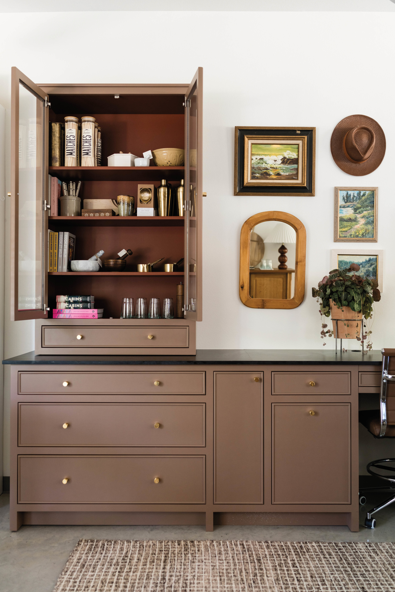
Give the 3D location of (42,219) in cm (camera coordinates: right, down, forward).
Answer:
(-98, -49, 243)

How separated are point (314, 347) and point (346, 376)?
1.75 feet

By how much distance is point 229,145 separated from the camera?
2814 millimetres

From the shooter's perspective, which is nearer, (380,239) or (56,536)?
(56,536)

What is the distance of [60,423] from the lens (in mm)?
2279

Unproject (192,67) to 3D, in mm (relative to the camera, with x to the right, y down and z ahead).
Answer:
(-39, -1661, 2789)

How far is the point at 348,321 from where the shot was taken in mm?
2574

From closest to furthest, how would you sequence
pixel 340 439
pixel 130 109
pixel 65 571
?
pixel 65 571, pixel 340 439, pixel 130 109

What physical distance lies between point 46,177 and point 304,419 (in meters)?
2.21

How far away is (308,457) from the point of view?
7.47 ft

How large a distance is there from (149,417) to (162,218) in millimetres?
1242

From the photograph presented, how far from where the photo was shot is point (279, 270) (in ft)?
9.23

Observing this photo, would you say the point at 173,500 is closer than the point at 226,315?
Yes

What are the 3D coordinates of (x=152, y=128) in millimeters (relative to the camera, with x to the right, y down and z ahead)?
(-324, -1221, 2783)

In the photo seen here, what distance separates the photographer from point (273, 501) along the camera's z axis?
2268mm

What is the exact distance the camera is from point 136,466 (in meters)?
2.26

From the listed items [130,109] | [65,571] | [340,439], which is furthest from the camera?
[130,109]

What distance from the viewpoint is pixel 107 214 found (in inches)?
101

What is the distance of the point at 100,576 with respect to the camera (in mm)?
1880

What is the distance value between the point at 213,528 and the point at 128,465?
24.5 inches

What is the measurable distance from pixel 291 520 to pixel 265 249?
1.78 meters

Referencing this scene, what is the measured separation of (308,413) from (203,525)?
0.93 metres

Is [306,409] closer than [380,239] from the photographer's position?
Yes
